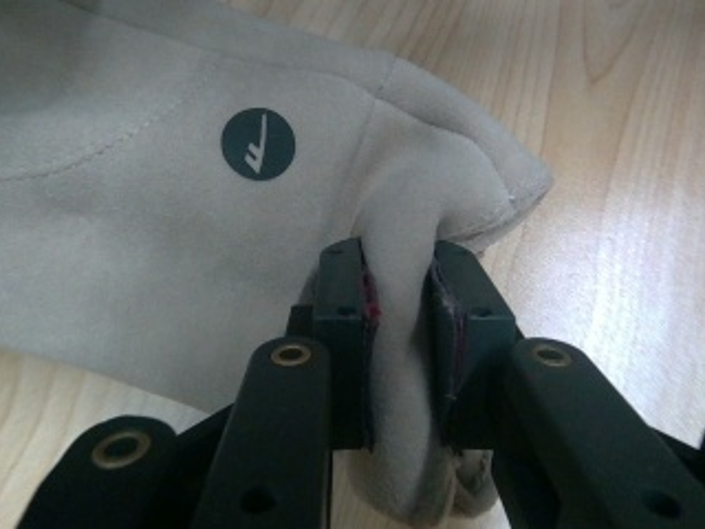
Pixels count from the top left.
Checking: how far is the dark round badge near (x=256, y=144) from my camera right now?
131 millimeters

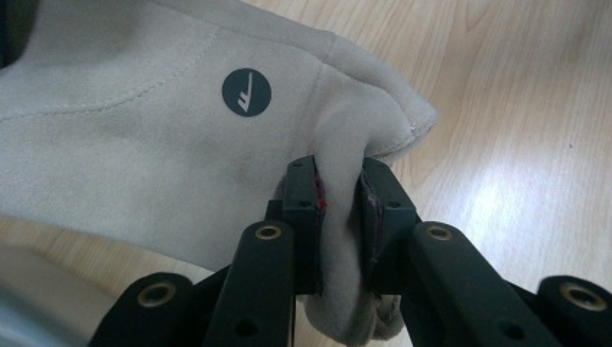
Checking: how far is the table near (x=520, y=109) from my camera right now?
203 millimeters

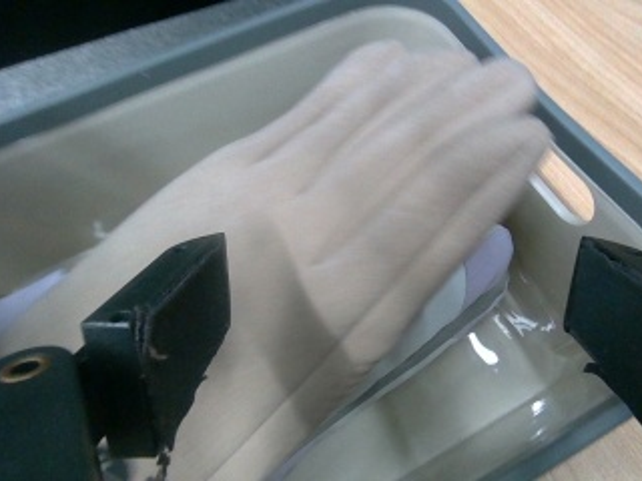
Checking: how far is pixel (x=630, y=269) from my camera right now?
74 millimeters

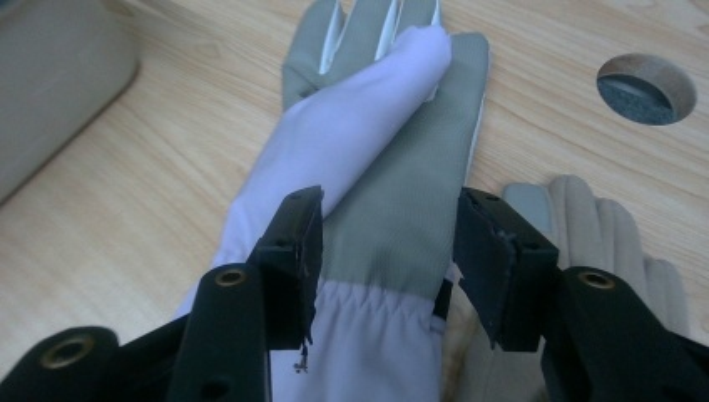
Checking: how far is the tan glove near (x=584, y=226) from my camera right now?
158 millimeters

